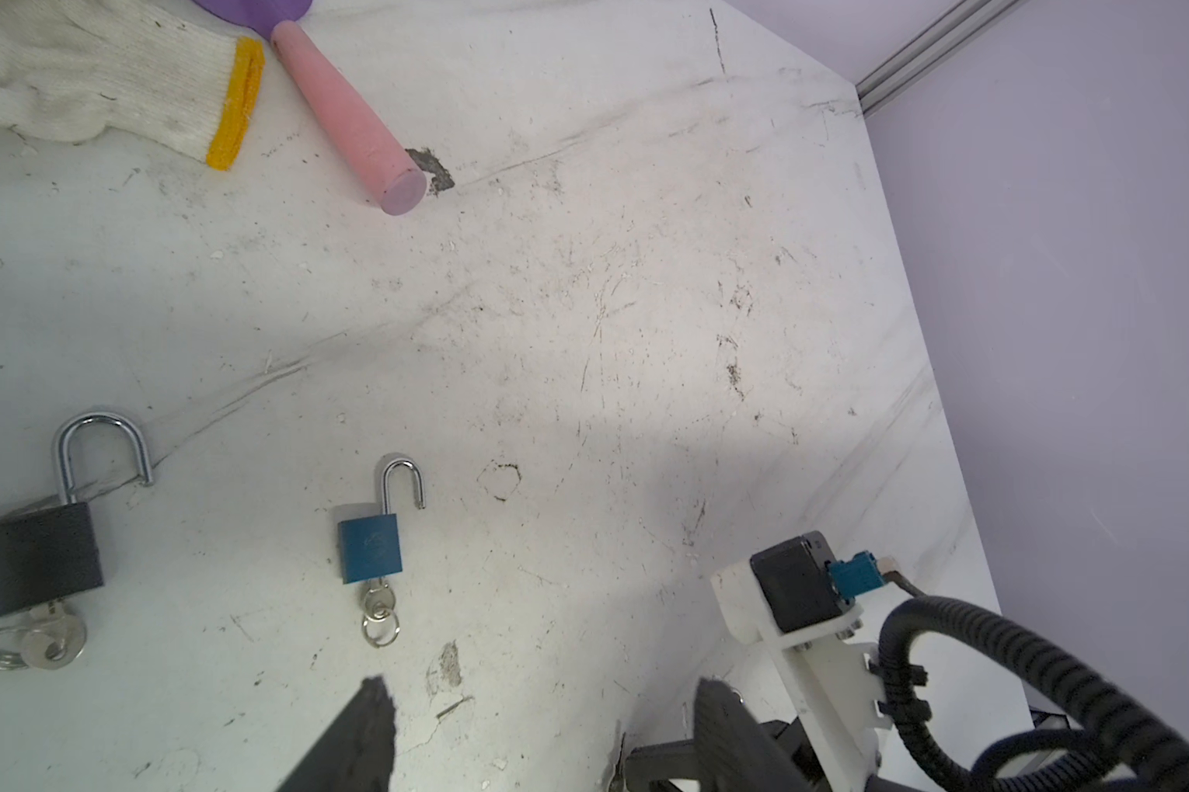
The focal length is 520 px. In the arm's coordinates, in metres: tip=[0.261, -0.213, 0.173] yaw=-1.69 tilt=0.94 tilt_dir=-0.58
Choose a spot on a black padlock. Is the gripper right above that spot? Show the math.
Black padlock: at (29, 558)
Spot straight below the gripper: (349, 661)
Error right in the image ≈ -0.106 m
Error up in the image ≈ 0.034 m
Image right, in the arm's axes = (cos(yaw), sin(yaw)) = (cos(-1.69), sin(-1.69)) = (-0.119, -0.993)
Image up, in the arm's axes = (-sin(yaw), cos(yaw)) = (0.993, -0.119)
Move = error right × image right + error up × image up = -0.106 × (-0.119, -0.993) + 0.034 × (0.993, -0.119) = (0.046, 0.101) m
New position = tip + move = (0.261, -0.213) + (0.046, 0.101) = (0.307, -0.112) m
Distance to move = √(0.046² + 0.101²) = 0.111 m
Lined up (within 0.02 m)? 0.111 ≥ 0.02, so no
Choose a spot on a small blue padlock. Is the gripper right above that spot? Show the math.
Small blue padlock: at (365, 535)
Spot straight below the gripper: (349, 661)
Error right in the image ≈ -0.003 m
Error up in the image ≈ 0.047 m
Image right, in the arm's axes = (cos(yaw), sin(yaw)) = (cos(-1.69), sin(-1.69)) = (-0.119, -0.993)
Image up, in the arm's axes = (-sin(yaw), cos(yaw)) = (0.993, -0.119)
Move = error right × image right + error up × image up = -0.003 × (-0.119, -0.993) + 0.047 × (0.993, -0.119) = (0.047, -0.003) m
New position = tip + move = (0.261, -0.213) + (0.047, -0.003) = (0.308, -0.216) m
Distance to move = √(0.047² + (-0.003)²) = 0.047 m
Lined up (within 0.02 m)? 0.047 ≥ 0.02, so no
